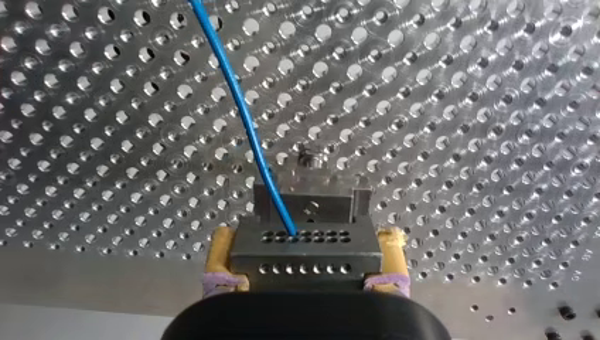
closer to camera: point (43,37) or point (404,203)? point (43,37)
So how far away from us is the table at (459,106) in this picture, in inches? 10.0
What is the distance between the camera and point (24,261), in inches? 13.1
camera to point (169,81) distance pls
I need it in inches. 10.0
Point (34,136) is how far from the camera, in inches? 10.9
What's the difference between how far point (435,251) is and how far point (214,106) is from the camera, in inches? 2.0
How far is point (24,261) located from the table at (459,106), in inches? 13.3
